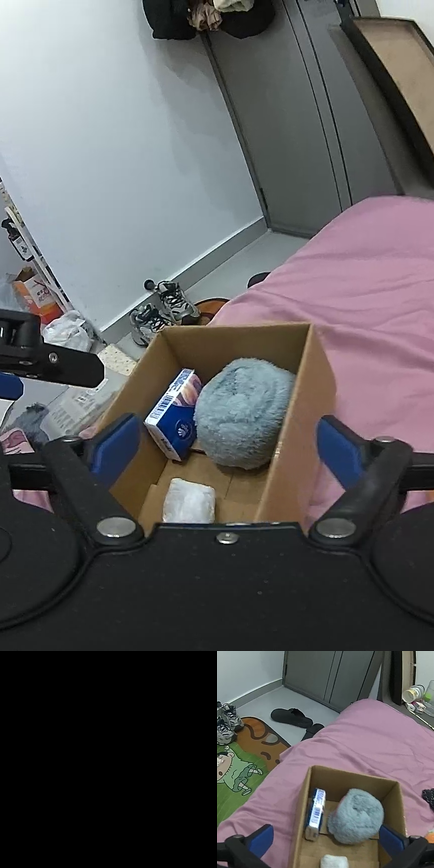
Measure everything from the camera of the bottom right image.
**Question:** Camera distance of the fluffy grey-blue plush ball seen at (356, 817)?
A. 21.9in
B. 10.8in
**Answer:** B.

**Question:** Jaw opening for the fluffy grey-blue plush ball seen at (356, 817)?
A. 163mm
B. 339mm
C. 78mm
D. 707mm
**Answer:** C.

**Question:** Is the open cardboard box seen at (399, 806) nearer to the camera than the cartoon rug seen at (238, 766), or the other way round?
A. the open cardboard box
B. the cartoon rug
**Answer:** A.

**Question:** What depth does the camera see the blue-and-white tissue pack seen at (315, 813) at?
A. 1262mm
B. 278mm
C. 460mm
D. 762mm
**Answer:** B.

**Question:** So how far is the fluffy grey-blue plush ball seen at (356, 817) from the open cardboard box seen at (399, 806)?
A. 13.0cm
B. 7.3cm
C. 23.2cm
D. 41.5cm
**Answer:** B.

